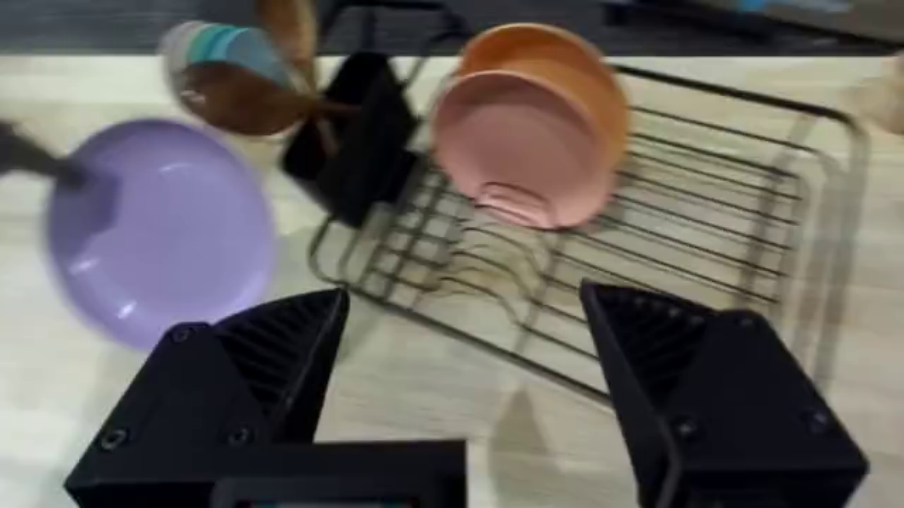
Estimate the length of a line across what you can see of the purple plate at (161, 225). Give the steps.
Real size ~ 16.6 cm
Edges: (52, 270), (256, 183)
Apparent size = sqrt((256 - 52)**2 + (270 - 183)**2) = 222 px
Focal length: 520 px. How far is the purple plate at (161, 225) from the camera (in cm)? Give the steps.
Depth = focal length * real size / apparent size = 520 * 16.6 / 222 = 38.9 cm
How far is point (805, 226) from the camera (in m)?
0.490
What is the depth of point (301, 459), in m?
0.105
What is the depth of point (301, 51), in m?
0.463
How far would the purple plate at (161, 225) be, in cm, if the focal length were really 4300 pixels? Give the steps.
Depth = focal length * real size / apparent size = 4300 * 16.6 / 222 = 321.5 cm
